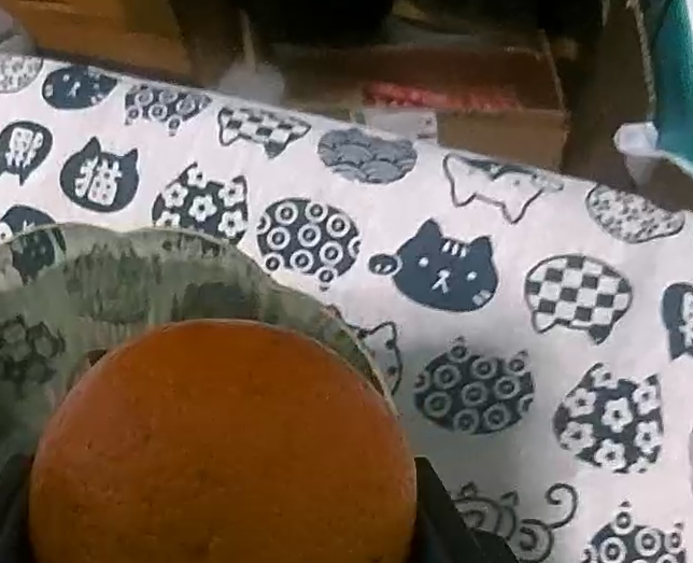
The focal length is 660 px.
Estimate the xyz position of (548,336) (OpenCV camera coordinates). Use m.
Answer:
(0.073, 0.019, 0.231)

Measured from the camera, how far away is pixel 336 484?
0.090 m

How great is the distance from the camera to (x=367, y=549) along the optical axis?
0.090 metres

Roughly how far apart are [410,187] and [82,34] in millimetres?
654

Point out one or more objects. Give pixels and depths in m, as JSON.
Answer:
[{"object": "orange", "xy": [224, 506], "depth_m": 0.083}]

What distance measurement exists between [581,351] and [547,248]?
4.4 centimetres

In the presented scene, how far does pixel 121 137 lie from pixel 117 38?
20.76 inches

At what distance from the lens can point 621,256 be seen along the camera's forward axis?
0.237 meters

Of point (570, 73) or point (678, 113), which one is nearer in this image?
point (678, 113)

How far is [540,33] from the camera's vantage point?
607 mm

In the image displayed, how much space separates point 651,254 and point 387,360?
109 mm

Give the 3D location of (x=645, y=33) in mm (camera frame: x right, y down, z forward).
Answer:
(203, -160, 387)

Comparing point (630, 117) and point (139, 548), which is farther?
point (630, 117)

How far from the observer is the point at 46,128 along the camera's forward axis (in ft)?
0.947

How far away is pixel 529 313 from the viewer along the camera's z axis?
238 millimetres

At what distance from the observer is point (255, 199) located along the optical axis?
0.269m

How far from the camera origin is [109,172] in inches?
10.98

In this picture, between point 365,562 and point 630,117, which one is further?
point 630,117
